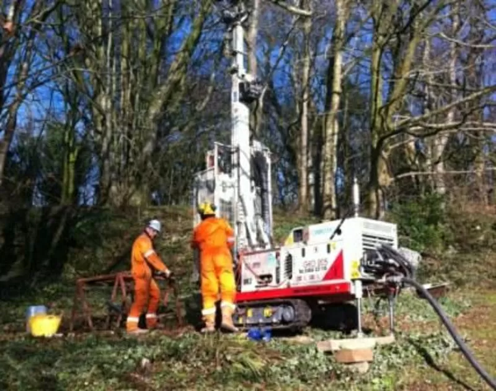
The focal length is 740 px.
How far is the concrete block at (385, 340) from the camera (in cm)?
981.2
